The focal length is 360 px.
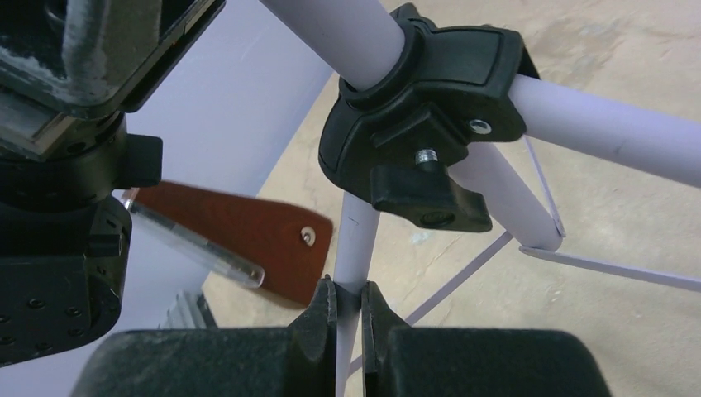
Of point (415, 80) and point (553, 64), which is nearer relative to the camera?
point (415, 80)

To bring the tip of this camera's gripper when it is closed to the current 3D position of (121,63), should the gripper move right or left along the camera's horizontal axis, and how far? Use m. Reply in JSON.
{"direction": "left", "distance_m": 0.039}

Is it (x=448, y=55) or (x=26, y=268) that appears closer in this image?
(x=448, y=55)

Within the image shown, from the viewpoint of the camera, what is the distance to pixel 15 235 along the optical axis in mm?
142

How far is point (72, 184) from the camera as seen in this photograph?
0.138 meters

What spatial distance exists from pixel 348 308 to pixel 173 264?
53.8 cm

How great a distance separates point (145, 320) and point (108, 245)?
51.1 cm

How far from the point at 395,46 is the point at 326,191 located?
375mm

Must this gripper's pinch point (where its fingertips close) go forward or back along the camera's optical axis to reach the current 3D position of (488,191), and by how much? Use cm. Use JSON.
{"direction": "back", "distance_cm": 2.2}

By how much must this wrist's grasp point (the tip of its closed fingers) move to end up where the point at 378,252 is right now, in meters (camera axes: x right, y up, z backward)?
(0.023, -0.013, -0.210)

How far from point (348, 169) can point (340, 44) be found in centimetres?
3.3

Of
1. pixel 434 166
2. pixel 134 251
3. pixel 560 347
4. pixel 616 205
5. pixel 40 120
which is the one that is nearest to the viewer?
pixel 560 347

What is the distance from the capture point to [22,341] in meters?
0.154

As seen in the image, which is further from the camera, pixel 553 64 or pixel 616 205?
pixel 553 64

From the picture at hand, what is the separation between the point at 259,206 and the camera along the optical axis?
0.357 metres

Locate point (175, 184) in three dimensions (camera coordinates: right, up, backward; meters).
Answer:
(-0.158, 0.016, -0.312)

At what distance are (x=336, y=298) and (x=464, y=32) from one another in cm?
9.3

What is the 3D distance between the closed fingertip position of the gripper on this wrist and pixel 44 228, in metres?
0.132

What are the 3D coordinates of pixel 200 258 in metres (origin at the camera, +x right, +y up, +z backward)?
(-0.148, -0.053, -0.339)

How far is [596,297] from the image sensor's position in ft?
0.725

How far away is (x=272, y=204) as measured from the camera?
1.203 feet

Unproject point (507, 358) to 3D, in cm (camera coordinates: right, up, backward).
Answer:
(1.3, -1.4, -3.2)

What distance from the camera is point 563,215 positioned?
0.835 ft

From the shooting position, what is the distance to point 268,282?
13.96 inches

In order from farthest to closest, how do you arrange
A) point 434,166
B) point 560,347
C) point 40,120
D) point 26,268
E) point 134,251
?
point 134,251, point 26,268, point 434,166, point 40,120, point 560,347

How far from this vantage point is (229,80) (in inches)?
20.62

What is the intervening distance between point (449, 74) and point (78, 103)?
0.073m
